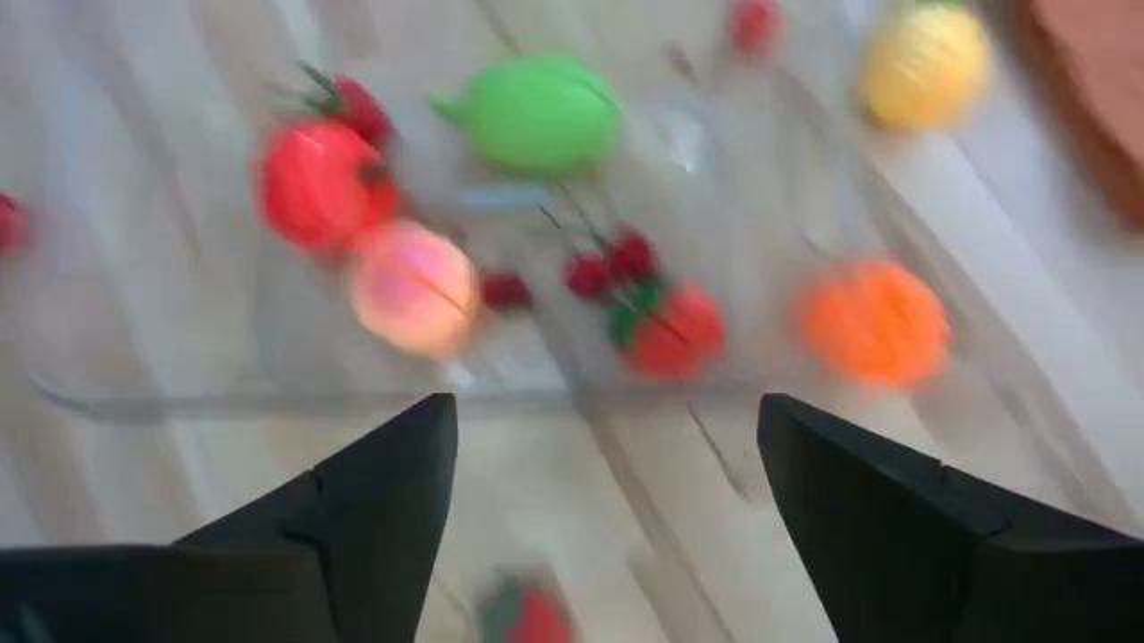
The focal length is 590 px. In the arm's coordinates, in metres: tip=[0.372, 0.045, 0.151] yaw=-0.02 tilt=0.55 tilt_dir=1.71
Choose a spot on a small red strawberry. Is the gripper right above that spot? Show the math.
Small red strawberry: pixel (585, 268)
Going straight down, the gripper lands at: (630, 426)
Error right in the image: about -0.019 m
Error up in the image: about 0.068 m
Image right, in the arm's axes = (cos(yaw), sin(yaw)) = (cos(-0.02), sin(-0.02)) = (1.000, -0.020)
Image up, in the arm's axes = (-sin(yaw), cos(yaw)) = (0.020, 1.000)
Move = error right * image right + error up * image up = -0.019 * (1.000, -0.020) + 0.068 * (0.020, 1.000) = (-0.018, 0.068) m
New position = tip + move = (0.372, 0.045) + (-0.018, 0.068) = (0.354, 0.113) m
Distance to move = sqrt((-0.018)^2 + 0.068^2) = 0.070 m
Lined up (within 0.02 m)? 0.070 >= 0.02, so no
